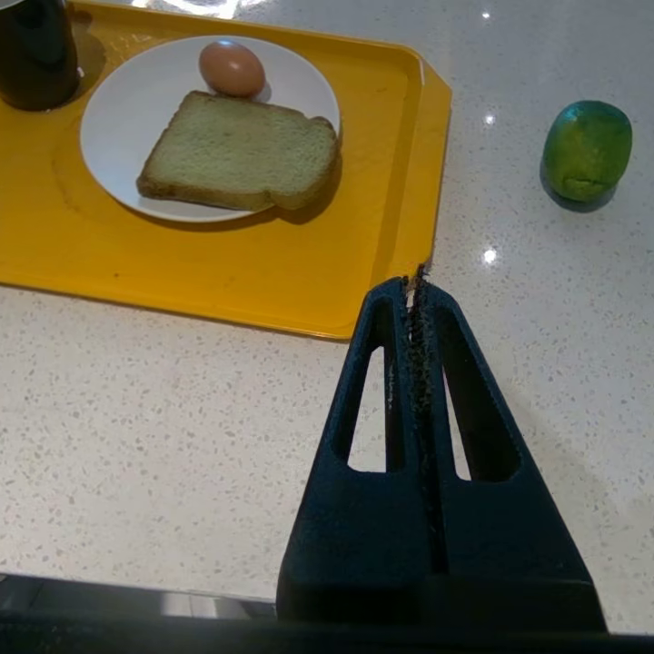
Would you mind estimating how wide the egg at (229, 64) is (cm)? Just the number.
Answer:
5.6
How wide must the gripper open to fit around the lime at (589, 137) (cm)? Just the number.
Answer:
5.9
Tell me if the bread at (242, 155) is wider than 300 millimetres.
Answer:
no
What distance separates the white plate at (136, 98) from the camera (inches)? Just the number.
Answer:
18.8
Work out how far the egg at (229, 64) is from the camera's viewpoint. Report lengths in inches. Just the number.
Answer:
18.2
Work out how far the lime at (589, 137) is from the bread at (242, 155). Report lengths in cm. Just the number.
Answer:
25.3
